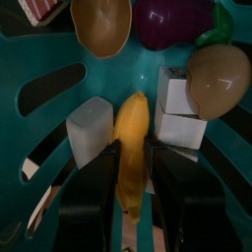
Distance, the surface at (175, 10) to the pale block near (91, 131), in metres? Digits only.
0.091
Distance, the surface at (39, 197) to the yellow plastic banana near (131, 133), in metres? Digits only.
0.080
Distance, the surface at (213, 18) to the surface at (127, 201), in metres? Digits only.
0.135
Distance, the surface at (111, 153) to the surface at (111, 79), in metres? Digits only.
0.065
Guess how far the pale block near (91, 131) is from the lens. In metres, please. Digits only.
0.125
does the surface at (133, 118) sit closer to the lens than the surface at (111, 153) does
nope
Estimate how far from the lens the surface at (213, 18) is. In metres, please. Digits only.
0.113
